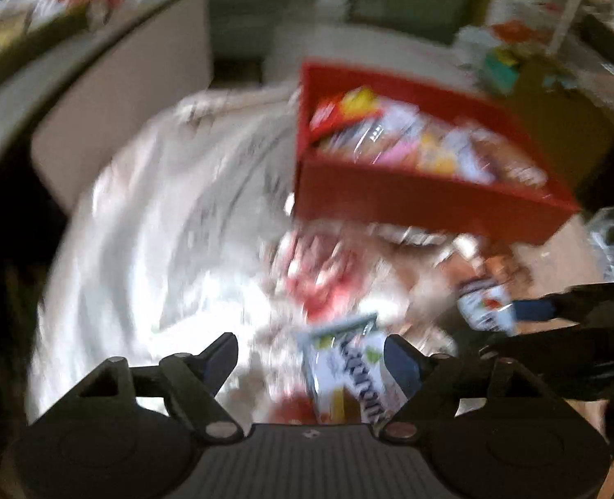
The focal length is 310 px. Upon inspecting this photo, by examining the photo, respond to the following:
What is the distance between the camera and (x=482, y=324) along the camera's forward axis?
202 mm

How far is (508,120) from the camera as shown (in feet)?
1.058

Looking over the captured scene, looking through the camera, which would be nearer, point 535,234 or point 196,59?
point 535,234

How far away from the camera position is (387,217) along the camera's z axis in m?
0.246

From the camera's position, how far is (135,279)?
20.8 centimetres

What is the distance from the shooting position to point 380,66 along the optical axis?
1070mm

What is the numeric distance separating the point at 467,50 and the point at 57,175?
1.755 meters

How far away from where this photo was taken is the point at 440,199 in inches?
8.79

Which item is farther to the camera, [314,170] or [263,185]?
[263,185]

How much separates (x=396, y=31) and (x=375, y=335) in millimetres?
1907

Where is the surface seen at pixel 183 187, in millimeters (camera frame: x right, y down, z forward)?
(-111, -57, 256)

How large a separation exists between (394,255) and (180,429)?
0.218m

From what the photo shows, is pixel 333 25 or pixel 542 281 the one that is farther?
pixel 333 25

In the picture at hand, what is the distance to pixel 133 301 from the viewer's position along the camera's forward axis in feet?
0.654

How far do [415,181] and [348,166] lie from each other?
2.01 inches

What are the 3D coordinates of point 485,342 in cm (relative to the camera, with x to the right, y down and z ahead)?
(11.5, 5.8, 16.6)

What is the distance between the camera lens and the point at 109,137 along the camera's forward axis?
27.1cm

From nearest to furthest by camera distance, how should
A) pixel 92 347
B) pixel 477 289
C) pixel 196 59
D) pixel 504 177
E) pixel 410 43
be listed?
pixel 92 347
pixel 477 289
pixel 504 177
pixel 196 59
pixel 410 43

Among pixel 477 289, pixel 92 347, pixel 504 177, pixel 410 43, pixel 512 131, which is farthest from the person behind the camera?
pixel 410 43

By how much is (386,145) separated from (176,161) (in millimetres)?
196

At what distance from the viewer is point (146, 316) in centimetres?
19.5

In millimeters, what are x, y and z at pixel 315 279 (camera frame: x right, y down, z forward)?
(7, 22, 225)

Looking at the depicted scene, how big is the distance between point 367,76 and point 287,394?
329 millimetres
